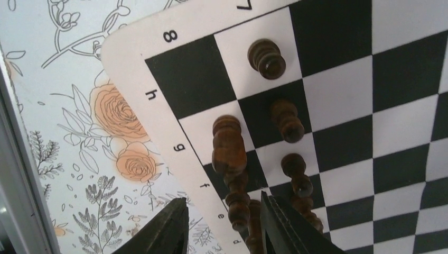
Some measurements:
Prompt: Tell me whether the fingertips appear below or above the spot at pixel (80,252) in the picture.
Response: Above

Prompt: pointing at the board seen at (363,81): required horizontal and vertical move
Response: Right: 73 mm / up: 42 mm

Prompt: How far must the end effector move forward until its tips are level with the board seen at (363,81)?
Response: 54 mm

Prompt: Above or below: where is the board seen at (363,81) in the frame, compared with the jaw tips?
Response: Above

